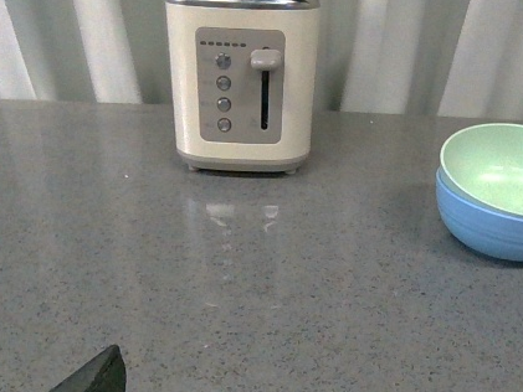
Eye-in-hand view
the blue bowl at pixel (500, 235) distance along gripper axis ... 26.4 cm
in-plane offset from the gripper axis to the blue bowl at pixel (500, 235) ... right 16.2 cm / down 10.5 cm
